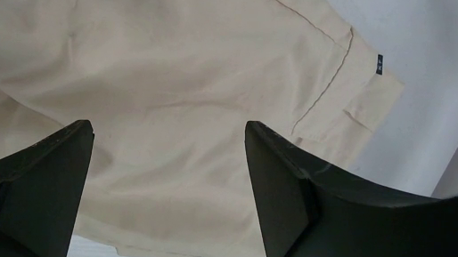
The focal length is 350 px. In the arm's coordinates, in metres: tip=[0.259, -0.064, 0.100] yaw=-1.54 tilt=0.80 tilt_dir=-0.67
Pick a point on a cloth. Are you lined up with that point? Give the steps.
Cloth: at (135, 13)
Where the gripper would land, going straight down: (111, 88)
Offset right in the picture ~ 0.015 m
Offset up in the picture ~ 0.043 m
Picture right, in the arm's axes = (cos(yaw), sin(yaw)) = (cos(-1.54), sin(-1.54)) = (0.031, -1.000)
Picture up, in the arm's axes = (-sin(yaw), cos(yaw)) = (1.000, 0.031)
Move = offset right * picture right + offset up * picture up = 0.015 * (0.031, -1.000) + 0.043 * (1.000, 0.031) = (0.043, -0.014) m
Target = tip + move = (0.259, -0.064) + (0.043, -0.014) = (0.302, -0.078) m
Distance to move = sqrt(0.043**2 + (-0.014)**2) = 0.045 m
Lined up (within 0.02 m)? 0.045 >= 0.02, so no
